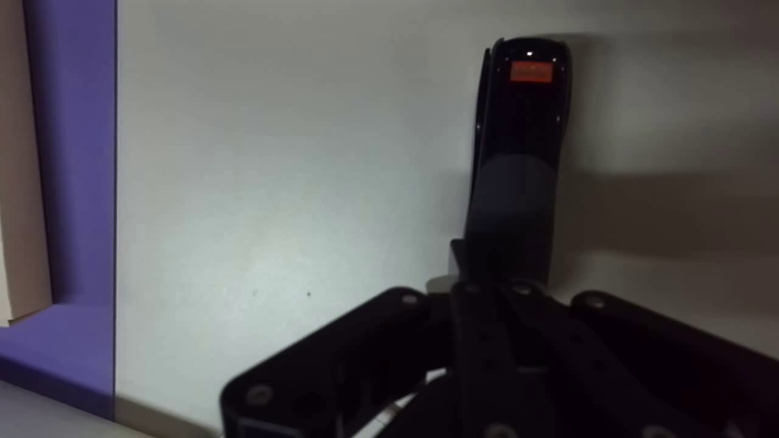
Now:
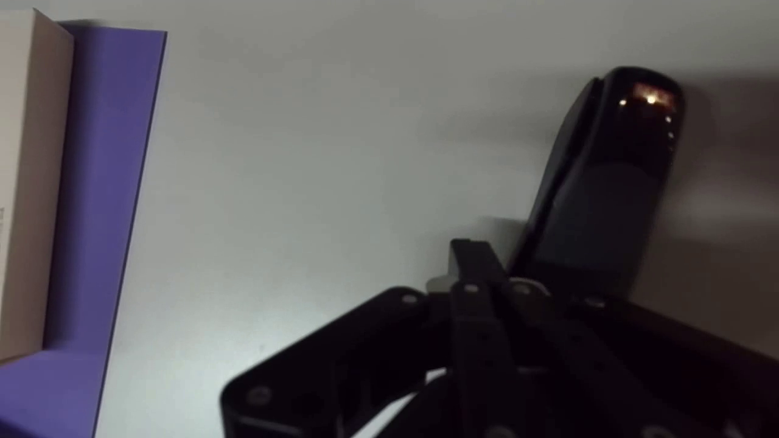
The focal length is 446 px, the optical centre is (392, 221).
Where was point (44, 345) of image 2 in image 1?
[54, 300]
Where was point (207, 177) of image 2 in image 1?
[183, 130]
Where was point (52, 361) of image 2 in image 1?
[65, 315]
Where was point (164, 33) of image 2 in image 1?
out of view
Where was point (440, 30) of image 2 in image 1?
out of view
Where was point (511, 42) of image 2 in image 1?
out of view
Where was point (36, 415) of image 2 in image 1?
[59, 359]
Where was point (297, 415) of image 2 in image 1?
on the gripper
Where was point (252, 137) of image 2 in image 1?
[223, 85]
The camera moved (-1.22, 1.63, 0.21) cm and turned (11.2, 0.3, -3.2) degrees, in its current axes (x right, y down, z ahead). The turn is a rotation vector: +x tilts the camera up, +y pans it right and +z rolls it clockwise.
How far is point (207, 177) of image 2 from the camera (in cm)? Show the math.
Same point in image 1: (183, 130)
Lens distortion: small
Corrected for the turn = (183, 130) rotated by (-11.2, -0.3, 3.2) degrees = (188, 207)
Parallax in y = 207 - 177 = 30 px
Pixels from centre = 207 - 221 = -14 px
Depth = (focal length · move down - pixels from centre · move ahead) / parallax = (446 · 1.63 - (-14) · 0.21) / 30 = (726.98 - (-2.94)) / 30 = 729.92 / 30 = 24.3 cm
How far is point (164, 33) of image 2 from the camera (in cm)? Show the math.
Same point in image 1: out of view, so can't triangulate
Depth ≈ 25.7 cm
